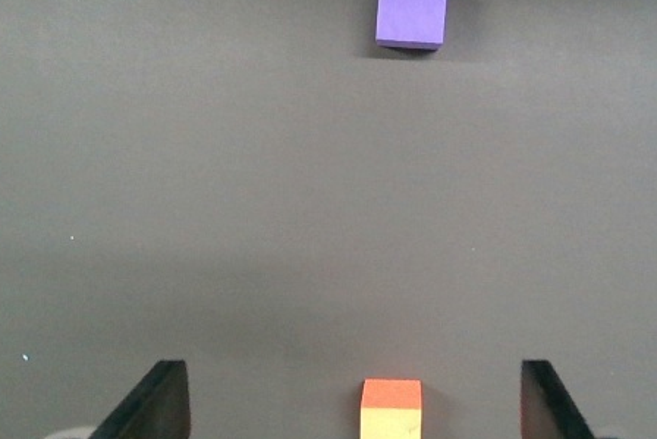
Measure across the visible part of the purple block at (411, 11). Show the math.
Physical size ~ 6.1 cm
Endpoints: (377, 9), (444, 13)
Size in the image = sqrt((444 - 377)**2 + (13 - 9)**2) = 67 px
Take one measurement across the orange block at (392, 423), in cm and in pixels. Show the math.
Physical size ~ 5.8 cm
Endpoints: (361, 423), (420, 423)
Size in the image = 420 - 361 = 59 px
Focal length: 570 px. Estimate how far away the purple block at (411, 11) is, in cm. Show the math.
Distance from the camera = focal length * physical size / size in the image = 570 * 6.1 / 67 = 51.9 cm
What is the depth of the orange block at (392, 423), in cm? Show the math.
Distance from the camera = focal length * physical size / size in the image = 570 * 5.8 / 59 = 56.0 cm
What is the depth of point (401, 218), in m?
0.59
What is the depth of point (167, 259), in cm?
61.2
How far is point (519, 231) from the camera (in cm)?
59.1
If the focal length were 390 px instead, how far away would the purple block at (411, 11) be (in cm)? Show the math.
Distance from the camera = focal length * physical size / size in the image = 390 * 6.1 / 67 = 35.5 cm
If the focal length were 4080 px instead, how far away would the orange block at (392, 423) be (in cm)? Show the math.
Distance from the camera = focal length * physical size / size in the image = 4080 * 5.8 / 59 = 401.1 cm
